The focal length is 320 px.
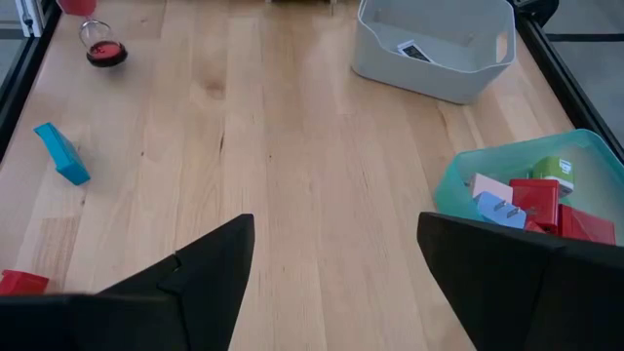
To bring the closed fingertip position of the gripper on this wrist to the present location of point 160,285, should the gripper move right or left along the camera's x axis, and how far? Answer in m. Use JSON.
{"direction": "left", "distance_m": 0.039}

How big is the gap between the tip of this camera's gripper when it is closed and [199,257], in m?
0.05

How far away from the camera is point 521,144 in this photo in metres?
0.34

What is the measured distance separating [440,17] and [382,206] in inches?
12.26

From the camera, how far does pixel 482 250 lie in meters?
0.07

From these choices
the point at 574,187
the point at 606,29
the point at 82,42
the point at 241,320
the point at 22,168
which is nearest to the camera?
the point at 241,320

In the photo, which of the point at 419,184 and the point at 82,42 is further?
the point at 82,42

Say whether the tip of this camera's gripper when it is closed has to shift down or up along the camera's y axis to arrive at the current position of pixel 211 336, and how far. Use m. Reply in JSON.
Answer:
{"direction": "down", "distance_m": 0.019}

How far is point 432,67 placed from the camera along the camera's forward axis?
0.39 meters

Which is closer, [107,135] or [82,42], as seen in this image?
[107,135]

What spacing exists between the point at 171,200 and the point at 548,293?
1.108 ft

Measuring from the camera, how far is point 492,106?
1.446 feet

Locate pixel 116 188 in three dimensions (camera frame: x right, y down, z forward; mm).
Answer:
(-207, 16, 335)

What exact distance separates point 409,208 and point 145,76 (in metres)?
0.37

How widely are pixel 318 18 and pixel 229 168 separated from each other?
29.2 cm

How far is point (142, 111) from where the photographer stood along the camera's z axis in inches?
15.11

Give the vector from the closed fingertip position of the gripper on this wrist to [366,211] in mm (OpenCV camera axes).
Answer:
(51, 23, 241)

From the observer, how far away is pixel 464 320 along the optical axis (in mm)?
83

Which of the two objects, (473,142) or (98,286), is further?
(473,142)

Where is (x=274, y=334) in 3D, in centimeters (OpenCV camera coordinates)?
(-3.3, 14.6, 28.5)

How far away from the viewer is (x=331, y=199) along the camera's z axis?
13.89 inches

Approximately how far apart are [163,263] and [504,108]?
0.49 m

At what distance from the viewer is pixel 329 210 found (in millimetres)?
347

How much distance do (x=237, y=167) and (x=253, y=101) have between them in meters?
0.10

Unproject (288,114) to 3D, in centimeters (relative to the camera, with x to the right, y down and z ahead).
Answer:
(-2.9, -7.5, 40.1)

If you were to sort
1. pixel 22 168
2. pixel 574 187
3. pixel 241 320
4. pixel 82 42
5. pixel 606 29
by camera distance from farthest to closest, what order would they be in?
pixel 606 29, pixel 82 42, pixel 574 187, pixel 22 168, pixel 241 320

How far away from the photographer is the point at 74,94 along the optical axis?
387 millimetres
